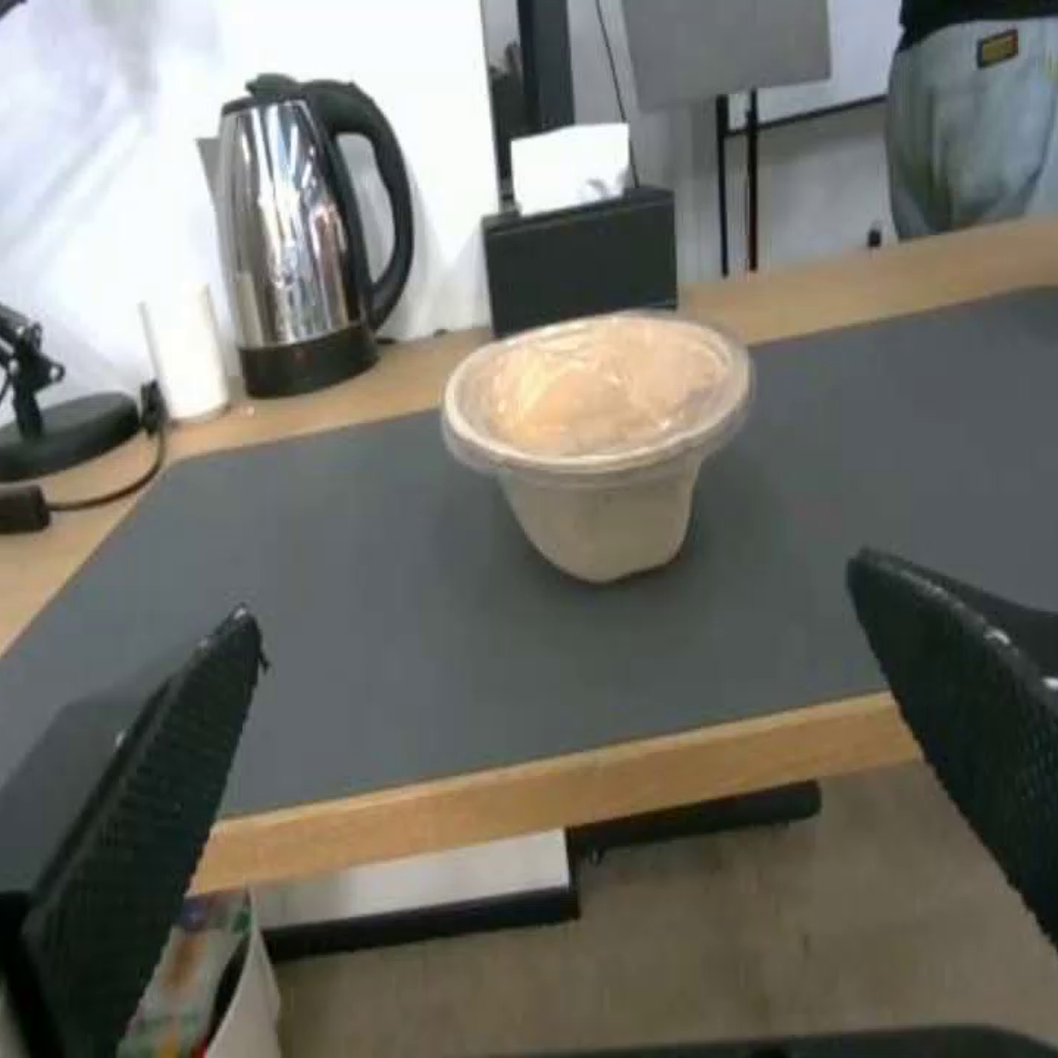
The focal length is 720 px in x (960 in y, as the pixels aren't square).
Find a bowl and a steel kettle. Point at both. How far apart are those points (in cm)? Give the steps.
Bowl: at (594, 416), depth ≈ 41.3 cm
Steel kettle: at (310, 306), depth ≈ 71.7 cm
Difference across the image ≈ 26.8 cm
Depth difference = 71.7 - 41.3 = 30.4 cm
Total distance = √(difference across the image² + depth difference²) = √(26.8² + 30.4²) = 40.5 cm
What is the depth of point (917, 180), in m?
1.223
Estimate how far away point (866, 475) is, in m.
0.374
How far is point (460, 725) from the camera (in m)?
0.262
